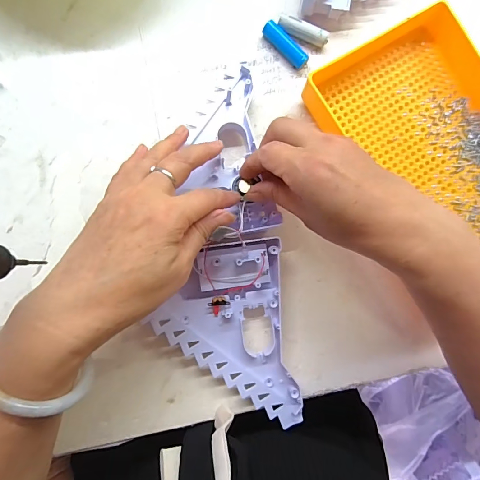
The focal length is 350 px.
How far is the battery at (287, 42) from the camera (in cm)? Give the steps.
Endpoints: (264, 25), (305, 65)
True size ≈ 5.3 cm
Size in the image = √((305 − 264)² + (65 − 25)²) = 57 px
Distance from the camera = focal length × true size / size in the image = 350 × 5.3 / 57 = 32.5 cm
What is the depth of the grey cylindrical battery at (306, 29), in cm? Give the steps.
Endpoints: (278, 20), (327, 41)
True size ≈ 5.0 cm
Size in the image = √((327 − 278)² + (41 − 20)²) = 53 px
Distance from the camera = focal length × true size / size in the image = 350 × 5.0 / 53 = 33.0 cm
